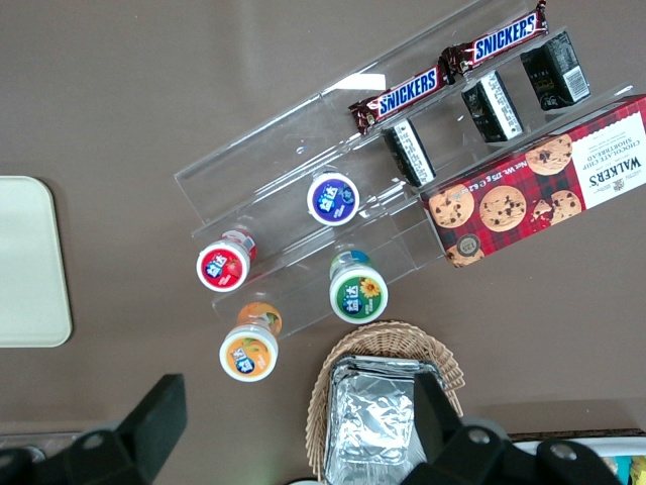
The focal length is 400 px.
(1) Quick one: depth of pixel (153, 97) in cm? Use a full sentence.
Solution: Pixel (153, 97) lies at roughly 54.1cm from the camera.
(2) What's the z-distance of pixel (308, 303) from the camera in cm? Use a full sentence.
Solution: From where the picture was taken, pixel (308, 303) is about 56.4cm away.
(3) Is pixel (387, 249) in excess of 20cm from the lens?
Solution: Yes.
